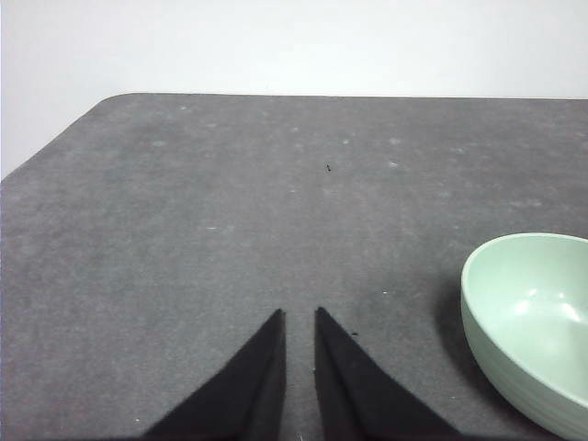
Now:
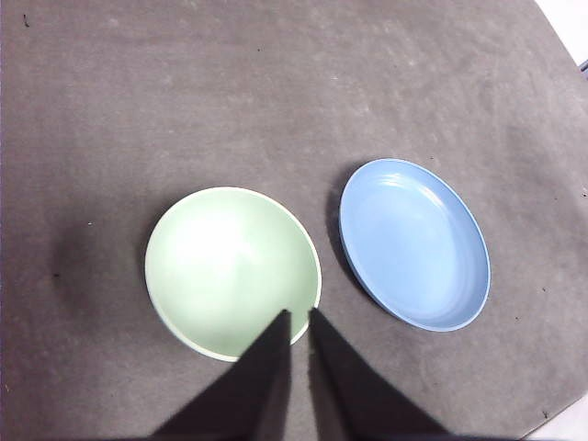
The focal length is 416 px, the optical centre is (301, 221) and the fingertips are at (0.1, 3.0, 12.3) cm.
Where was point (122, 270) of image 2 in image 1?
[424, 339]
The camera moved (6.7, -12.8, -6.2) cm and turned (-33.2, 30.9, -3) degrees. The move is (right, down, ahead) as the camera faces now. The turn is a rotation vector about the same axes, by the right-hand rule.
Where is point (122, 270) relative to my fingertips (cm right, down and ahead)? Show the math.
Same point in image 1: (424, 339)
Lens distortion: small
With the camera's turn undone = (424, 339) rotated by (33.2, -30.9, 3) degrees = (188, 85)
Disparity in y = 85 − 270 = -185 px
Pixels from centre = 85 − 221 = -136 px
Depth = (focal length × move down − pixels from centre × move ahead) ÷ disparity = (416 × (-12.8) − (-136) × (-6.2)) ÷ (-185) = (-5324.8 − 843.2) ÷ (-185) = -6168 ÷ (-185) = 33.3 cm
Right of the camera = (x − centre x) × depth ÷ focal length = (122 − 301) × 33.3 ÷ 416 = -14.3 cm
Down from the camera = (y − centre y) × depth ÷ focal length = (270 − 221) × 33.3 ÷ 416 = 3.9 cm
From the fingertips = (right, down, depth) − fingertips = (-14.3, 3.9, 33.3) − (0.1, 3.0, 12.3) = (-14.4, 0.9, 21.0) cm
Between the fingers? no
